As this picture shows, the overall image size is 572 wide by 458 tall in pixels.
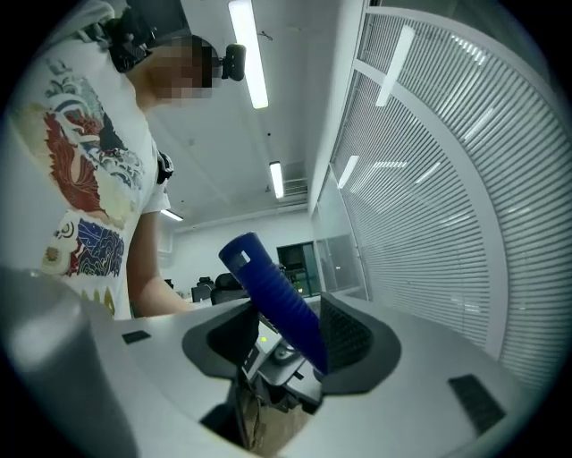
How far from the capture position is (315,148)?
228.9 cm

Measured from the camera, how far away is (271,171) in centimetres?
253.5

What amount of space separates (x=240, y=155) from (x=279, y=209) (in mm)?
2072

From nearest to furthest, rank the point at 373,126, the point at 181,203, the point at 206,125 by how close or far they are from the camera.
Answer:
the point at 373,126, the point at 206,125, the point at 181,203

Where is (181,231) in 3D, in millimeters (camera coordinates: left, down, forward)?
(4034, 61, 4338)

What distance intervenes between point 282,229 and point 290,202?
946 millimetres

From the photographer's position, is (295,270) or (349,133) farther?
(295,270)

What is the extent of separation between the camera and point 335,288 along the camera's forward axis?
2.73 m

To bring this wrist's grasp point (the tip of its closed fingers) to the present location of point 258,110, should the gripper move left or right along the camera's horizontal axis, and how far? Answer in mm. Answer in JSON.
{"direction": "left", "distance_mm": 556}

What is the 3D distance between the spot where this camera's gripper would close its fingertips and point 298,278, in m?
4.66

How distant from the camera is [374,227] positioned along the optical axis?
3.743 feet

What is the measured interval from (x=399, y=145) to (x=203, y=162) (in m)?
3.63

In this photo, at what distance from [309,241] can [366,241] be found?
3.22 m

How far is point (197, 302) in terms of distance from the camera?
1.84m

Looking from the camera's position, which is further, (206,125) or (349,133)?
(206,125)

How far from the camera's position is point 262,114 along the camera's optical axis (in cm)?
214.2

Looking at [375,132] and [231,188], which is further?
[231,188]

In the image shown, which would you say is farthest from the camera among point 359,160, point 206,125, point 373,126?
point 206,125

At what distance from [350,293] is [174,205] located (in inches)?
215.91

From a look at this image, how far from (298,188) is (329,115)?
9.096 feet

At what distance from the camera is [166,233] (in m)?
4.06

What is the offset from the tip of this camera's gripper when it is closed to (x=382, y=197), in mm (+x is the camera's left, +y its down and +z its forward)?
(-762, -314, 841)

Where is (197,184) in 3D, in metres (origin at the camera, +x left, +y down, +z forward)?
(2.570, -1.263, 3.274)

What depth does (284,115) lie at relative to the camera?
224.8 cm

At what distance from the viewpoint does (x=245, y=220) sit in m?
4.61

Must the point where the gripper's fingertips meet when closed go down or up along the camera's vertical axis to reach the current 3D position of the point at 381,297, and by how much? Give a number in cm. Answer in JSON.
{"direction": "down", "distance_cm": 62.6}

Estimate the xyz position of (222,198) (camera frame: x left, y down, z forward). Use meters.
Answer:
(2.135, -1.027, 4.090)
